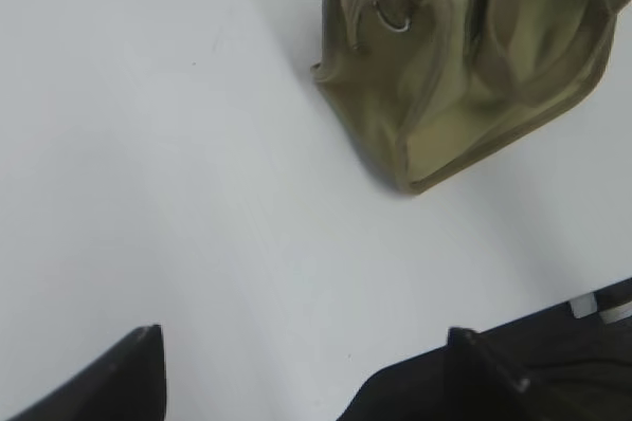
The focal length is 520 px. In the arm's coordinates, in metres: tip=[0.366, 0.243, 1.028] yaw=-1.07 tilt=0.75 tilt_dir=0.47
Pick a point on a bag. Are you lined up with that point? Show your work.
Bag: at (437, 76)
Where the gripper would land if lowered straight down: (284, 415)
Error right in the image ~ 0.088 m
Error up in the image ~ 0.191 m
Image right, in the arm's axes = (cos(yaw), sin(yaw)) = (cos(-1.07), sin(-1.07)) = (0.480, -0.877)
Image up, in the arm's axes = (-sin(yaw), cos(yaw)) = (0.877, 0.480)
Move = error right * image right + error up * image up = 0.088 * (0.480, -0.877) + 0.191 * (0.877, 0.480) = (0.210, 0.015) m
Goal = tip + move = (0.366, 0.243) + (0.210, 0.015) = (0.576, 0.258) m
Distance to move = sqrt(0.210**2 + 0.015**2) = 0.211 m
Lined up (within 0.02 m)? 0.211 >= 0.02, so no
